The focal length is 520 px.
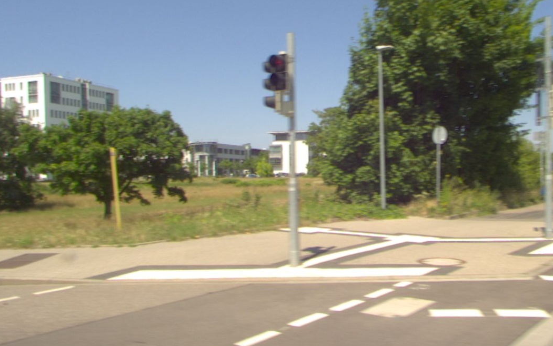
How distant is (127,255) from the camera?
9.50m

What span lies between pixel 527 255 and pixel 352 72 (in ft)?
43.2

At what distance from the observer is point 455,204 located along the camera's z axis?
18012 mm

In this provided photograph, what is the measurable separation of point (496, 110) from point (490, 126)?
149 inches

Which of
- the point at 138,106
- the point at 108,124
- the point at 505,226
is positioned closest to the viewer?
the point at 505,226

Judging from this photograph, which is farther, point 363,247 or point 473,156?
point 473,156

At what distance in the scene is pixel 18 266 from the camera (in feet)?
29.4

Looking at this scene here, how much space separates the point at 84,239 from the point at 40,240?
84 centimetres

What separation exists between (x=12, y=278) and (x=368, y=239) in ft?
21.6

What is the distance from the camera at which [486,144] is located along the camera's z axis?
23.4 metres

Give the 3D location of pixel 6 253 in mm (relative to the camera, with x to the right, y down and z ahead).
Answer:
(-4970, 1430, 10133)

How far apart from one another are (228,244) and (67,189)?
2340cm

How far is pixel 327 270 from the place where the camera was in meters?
7.82

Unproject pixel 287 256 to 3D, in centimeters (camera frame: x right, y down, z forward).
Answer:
(20, 140, 905)

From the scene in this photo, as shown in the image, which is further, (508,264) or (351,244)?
(351,244)

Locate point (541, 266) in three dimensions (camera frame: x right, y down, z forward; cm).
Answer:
(409, 138, 760)

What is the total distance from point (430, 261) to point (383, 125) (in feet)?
30.0

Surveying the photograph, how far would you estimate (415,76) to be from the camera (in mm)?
17837

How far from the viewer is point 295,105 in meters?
8.13

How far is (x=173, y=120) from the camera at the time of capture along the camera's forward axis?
111 feet

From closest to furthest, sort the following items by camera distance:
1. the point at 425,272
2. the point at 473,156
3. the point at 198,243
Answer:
the point at 425,272, the point at 198,243, the point at 473,156

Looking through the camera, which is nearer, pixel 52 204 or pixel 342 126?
pixel 342 126

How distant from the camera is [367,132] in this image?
58.3 feet
